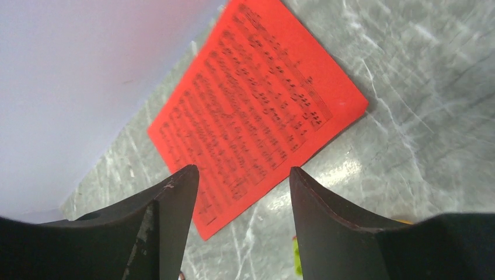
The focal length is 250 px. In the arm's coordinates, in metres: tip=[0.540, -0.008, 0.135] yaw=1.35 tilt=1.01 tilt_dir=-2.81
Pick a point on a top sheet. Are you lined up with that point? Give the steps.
Top sheet: pixel (265, 98)
Spot straight below the gripper: (330, 151)
Error right in the picture: about -0.076 m
Error up in the picture: about 0.055 m
Picture right, in the arm's axes = (cos(yaw), sin(yaw)) = (cos(1.35), sin(1.35)) = (0.219, 0.976)
Picture up, in the arm's axes = (-sin(yaw), cos(yaw)) = (-0.976, 0.219)
Move = error right * picture right + error up * picture up = -0.076 * (0.219, 0.976) + 0.055 * (-0.976, 0.219) = (-0.070, -0.062) m
Target = tip + move = (0.540, -0.008) + (-0.070, -0.062) = (0.470, -0.070) m
Distance to move = sqrt((-0.070)^2 + (-0.062)^2) = 0.094 m
Lined up (within 0.02 m)? 0.094 >= 0.02, so no
